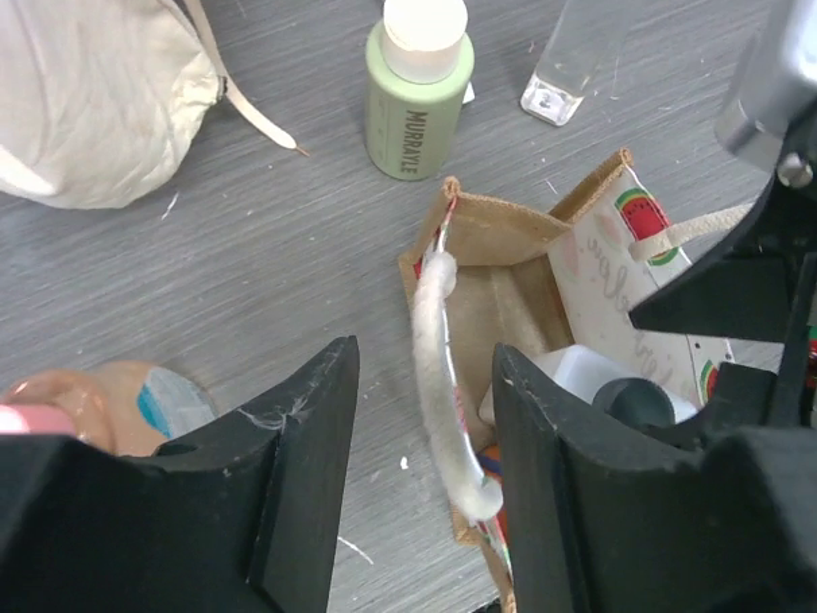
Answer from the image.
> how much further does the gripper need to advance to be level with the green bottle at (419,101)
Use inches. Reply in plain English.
The green bottle at (419,101) lies ahead of the gripper tips, along the gripper axis, by 8.4in.
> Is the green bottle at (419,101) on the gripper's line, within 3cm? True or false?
false
